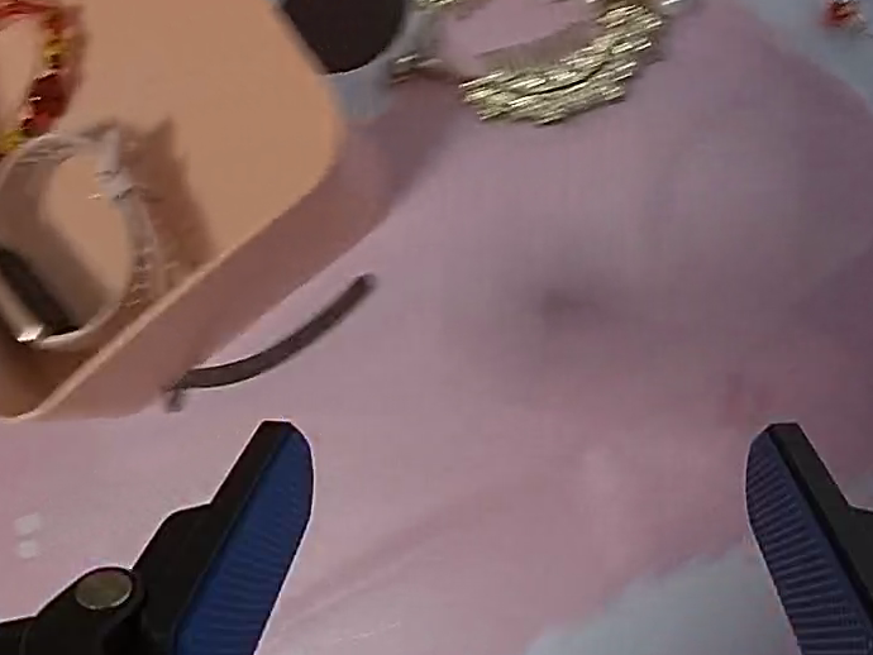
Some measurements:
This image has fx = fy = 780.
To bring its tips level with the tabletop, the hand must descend 6.0 cm.
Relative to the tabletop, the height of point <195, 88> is 0.0 cm.
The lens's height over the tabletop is 19.5 cm.
